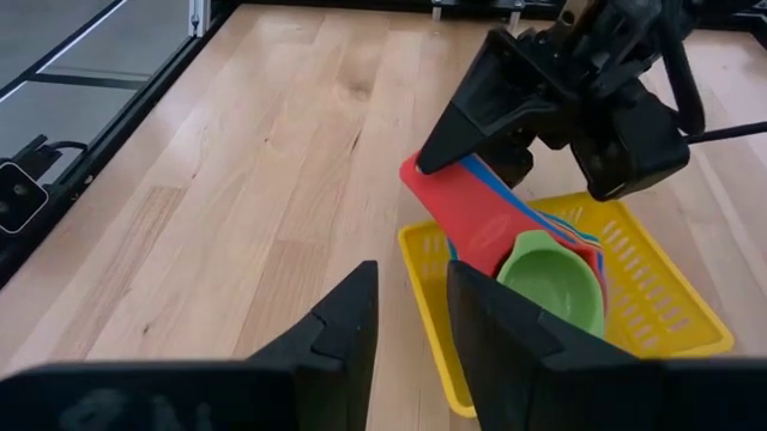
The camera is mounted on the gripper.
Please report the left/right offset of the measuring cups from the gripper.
right: 6.6 cm
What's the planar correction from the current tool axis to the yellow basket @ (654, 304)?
right: 15.9 cm and down: 8.1 cm
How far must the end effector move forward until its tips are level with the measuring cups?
6.4 cm
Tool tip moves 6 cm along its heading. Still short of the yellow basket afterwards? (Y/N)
Y
